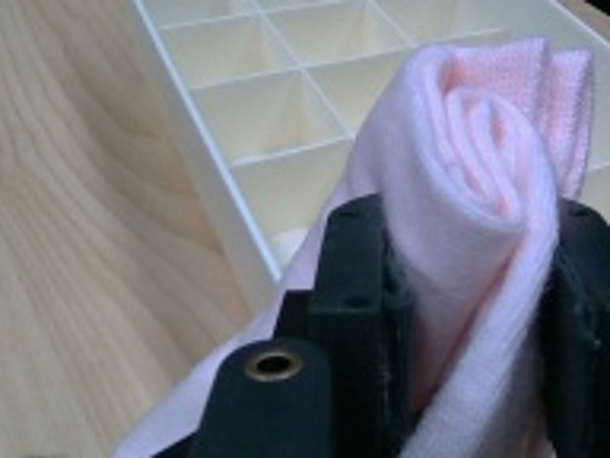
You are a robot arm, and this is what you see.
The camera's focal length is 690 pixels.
Q1. camera to the rolled pink cloth at pixel 474,217 distance pls
In cm, please. Tell me briefly.
A1. Close to 8.1 centimetres.

Q2. camera to the spot at 557,256 distance pls
In cm, please. Tell me briefly.
A2. Close to 8.1 centimetres.

Q3. camera to the spot at 506,424 distance pls
In cm, please. Tell me briefly.
A3. Close to 8.1 centimetres.

Q4. camera to the spot at 68,68 distance pls
In cm, please. Tell me briefly.
A4. Close to 41.9 centimetres.

Q5. camera to the spot at 214,275 distance pls
In cm, please. Tell me briefly.
A5. Close to 31.2 centimetres.

Q6. camera to the spot at 287,163 distance pls
In cm, please. Tell me briefly.
A6. Close to 29.6 centimetres.

